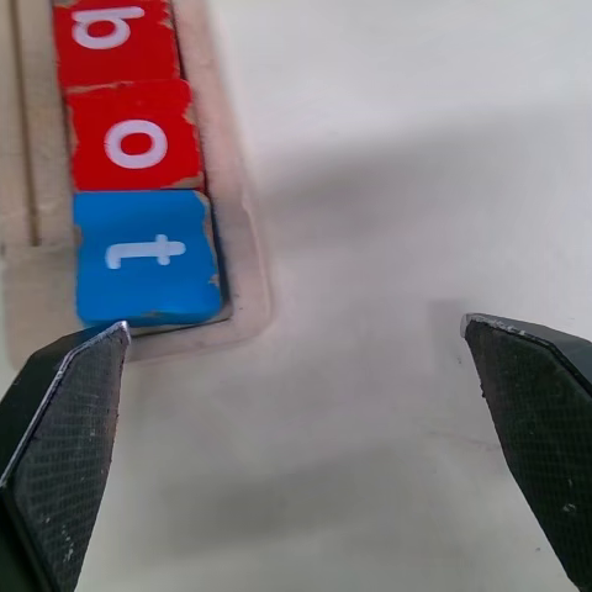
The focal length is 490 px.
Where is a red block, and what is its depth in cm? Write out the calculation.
Pixel: (133, 128)
Endpoints: (73, 141), (196, 133)
Apparent size = √((196 - 73)² + (141 - 133)²) = 123 px
Real size ≈ 3.0 cm
Depth = focal length · real size / apparent size = 490 · 3.0 / 123 = 12.0 cm
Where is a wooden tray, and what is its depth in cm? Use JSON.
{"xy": [27, 111], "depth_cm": 12.9}
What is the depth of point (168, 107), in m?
0.12
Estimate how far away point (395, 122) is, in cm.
13.9
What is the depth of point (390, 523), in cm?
10.8
